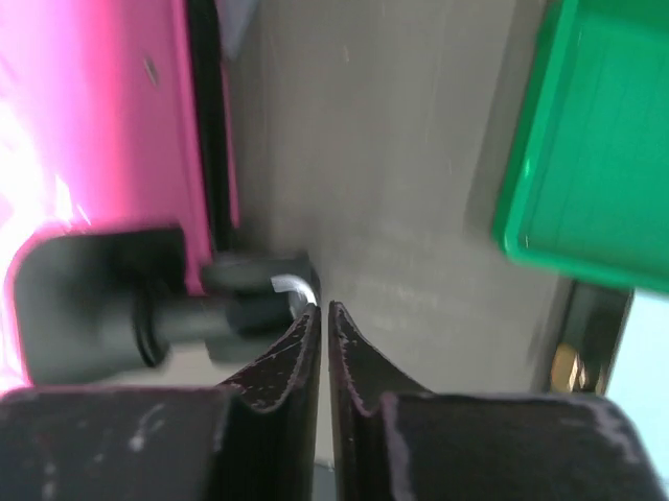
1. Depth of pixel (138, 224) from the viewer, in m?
0.174 meters
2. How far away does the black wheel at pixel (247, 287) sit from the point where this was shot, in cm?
18.9 centimeters
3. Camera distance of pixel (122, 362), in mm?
160 millimeters
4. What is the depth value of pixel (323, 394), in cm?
10.2 centimeters
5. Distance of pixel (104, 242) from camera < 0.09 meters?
no
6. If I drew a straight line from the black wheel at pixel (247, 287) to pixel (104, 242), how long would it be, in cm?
6.2 centimeters
